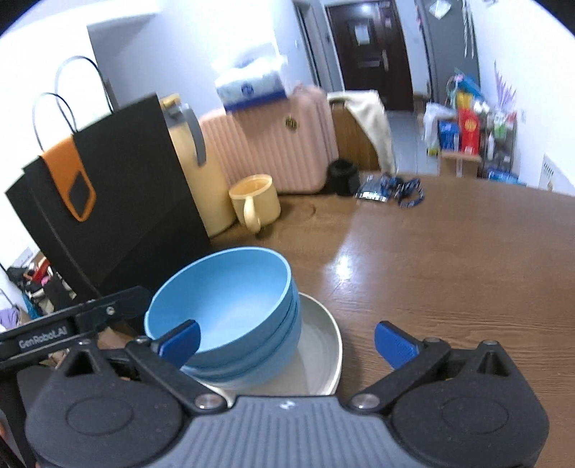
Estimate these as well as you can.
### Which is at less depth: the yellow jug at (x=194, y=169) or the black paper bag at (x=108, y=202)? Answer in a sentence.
Between the yellow jug at (x=194, y=169) and the black paper bag at (x=108, y=202), the one more in the foreground is the black paper bag.

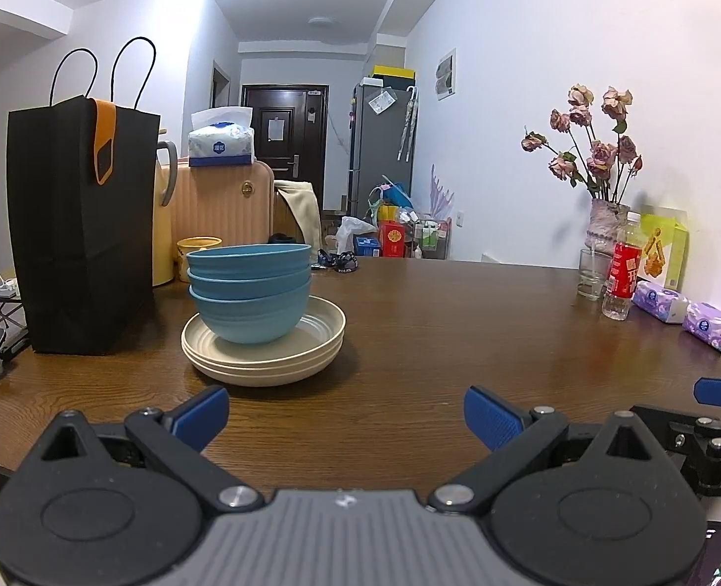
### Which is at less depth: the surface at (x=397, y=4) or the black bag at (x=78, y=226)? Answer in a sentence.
Between the surface at (x=397, y=4) and the black bag at (x=78, y=226), the one more in the foreground is the black bag at (x=78, y=226).

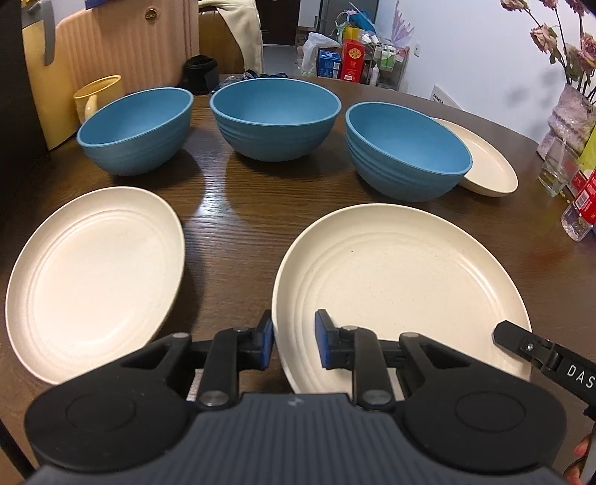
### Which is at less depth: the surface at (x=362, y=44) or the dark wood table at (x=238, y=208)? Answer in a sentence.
Between the surface at (x=362, y=44) and the dark wood table at (x=238, y=208), the one more in the foreground is the dark wood table at (x=238, y=208).

